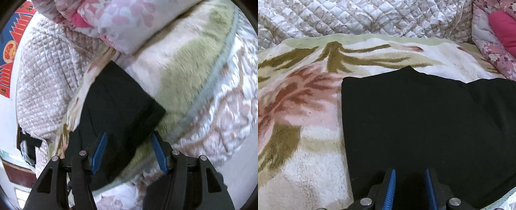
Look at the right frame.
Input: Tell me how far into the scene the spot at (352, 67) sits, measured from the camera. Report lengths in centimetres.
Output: Close to 28.5 centimetres.
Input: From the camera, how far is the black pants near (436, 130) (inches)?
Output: That's 6.4 inches.
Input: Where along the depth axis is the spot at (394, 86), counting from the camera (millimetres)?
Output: The camera is 213 millimetres from the spot at (394, 86).
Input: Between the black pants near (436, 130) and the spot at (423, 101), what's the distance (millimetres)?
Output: I'd say 47 millimetres.
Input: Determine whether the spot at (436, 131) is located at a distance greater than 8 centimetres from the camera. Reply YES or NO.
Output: YES
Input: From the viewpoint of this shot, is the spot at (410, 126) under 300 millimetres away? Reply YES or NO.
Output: YES
